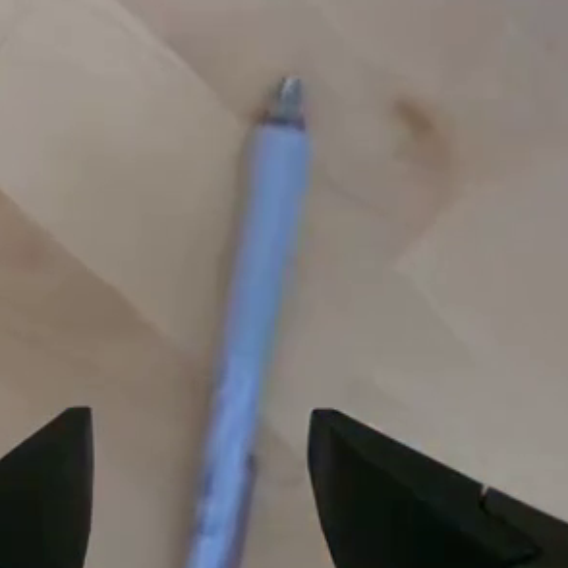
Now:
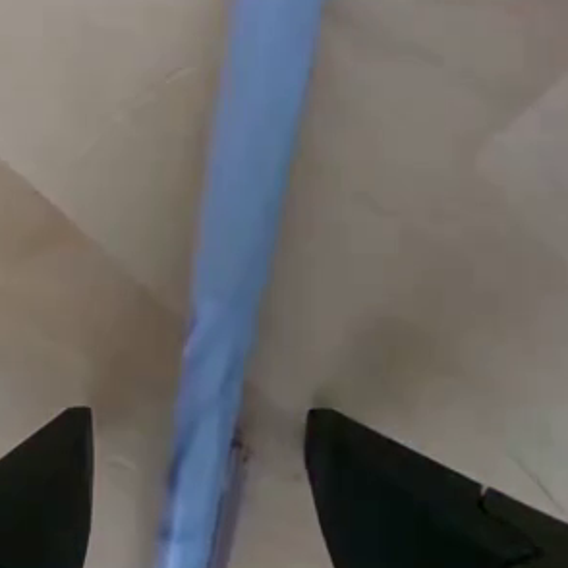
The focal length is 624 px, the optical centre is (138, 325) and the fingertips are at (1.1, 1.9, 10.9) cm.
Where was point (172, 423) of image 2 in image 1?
[207, 446]
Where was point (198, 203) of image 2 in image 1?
[226, 301]
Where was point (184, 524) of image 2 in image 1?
[214, 521]
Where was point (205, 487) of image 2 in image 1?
[230, 493]
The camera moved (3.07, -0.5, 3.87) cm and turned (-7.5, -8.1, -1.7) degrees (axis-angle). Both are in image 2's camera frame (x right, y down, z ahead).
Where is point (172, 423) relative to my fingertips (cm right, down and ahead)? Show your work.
In image 1: (207, 446)
Lens distortion: small
With the camera's turn undone = (207, 446) rotated by (7.5, 8.1, 1.7) degrees = (294, 368)
Disparity in x = 294 - 172 = 122 px
Pixels from centre = 294 - 138 = 156 px
Depth = (focal length * move right - pixels from centre * move ahead) / disparity = (624 * 3.07 - 156 * 3.87) / 122 = (1915.68 - 603.72) / 122 = 1311.96 / 122 = 10.8 cm
Right of the camera = (x - centre x) * depth / focal length = (172 - 138) * 10.8 / 624 = 0.6 cm
Down from the camera = (y - centre y) * depth / focal length = (423 - 325) * 10.8 / 624 = 1.7 cm
From the fingertips = (right, down, depth) - fingertips = (0.6, 1.7, 10.8) - (1.1, 1.9, 10.9) = (-0.5, -0.2, -0.1) cm
Between the fingers? yes
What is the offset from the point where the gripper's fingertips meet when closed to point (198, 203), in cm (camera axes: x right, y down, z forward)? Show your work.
In image 1: (226, 301)
Lens distortion: small
With the camera's turn undone = (226, 301) rotated by (7.5, 8.1, 1.7) degrees = (322, 220)
Disparity in x = 322 - 198 = 124 px
Pixels from centre = 322 - 138 = 184 px
Depth = (focal length * move right - pixels from centre * move ahead) / disparity = (624 * 3.07 - 184 * 3.87) / 124 = (1915.68 - 712.08) / 124 = 1203.6 / 124 = 9.7 cm
Right of the camera = (x - centre x) * depth / focal length = (198 - 138) * 9.7 / 624 = 0.9 cm
Down from the camera = (y - centre y) * depth / focal length = (203 - 325) * 9.7 / 624 = -1.9 cm
From the fingertips = (right, down, depth) - fingertips = (0.9, -1.9, 9.7) - (1.1, 1.9, 10.9) = (-0.2, -3.8, -1.2) cm
Between the fingers? no
